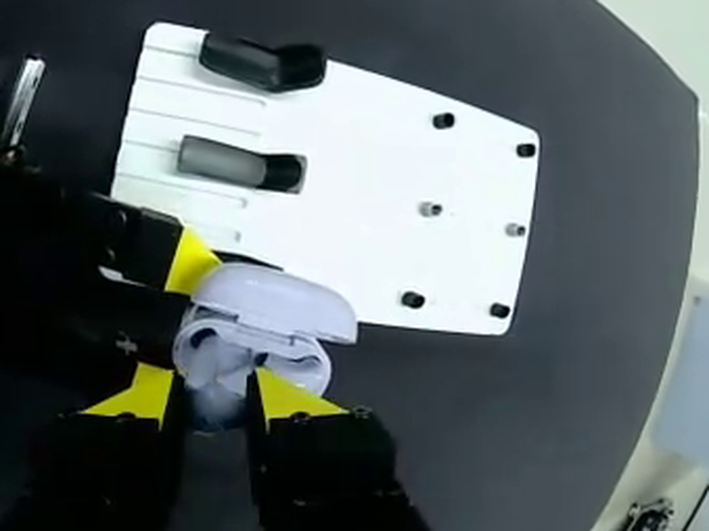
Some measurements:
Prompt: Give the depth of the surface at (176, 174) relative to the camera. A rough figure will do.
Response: 9 in

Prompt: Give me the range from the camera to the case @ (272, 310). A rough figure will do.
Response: 5 in

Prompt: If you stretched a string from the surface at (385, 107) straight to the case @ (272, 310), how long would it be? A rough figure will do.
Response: 8 in

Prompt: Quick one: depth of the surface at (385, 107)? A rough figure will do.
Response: 11 in

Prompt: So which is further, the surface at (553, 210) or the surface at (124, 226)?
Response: the surface at (553, 210)

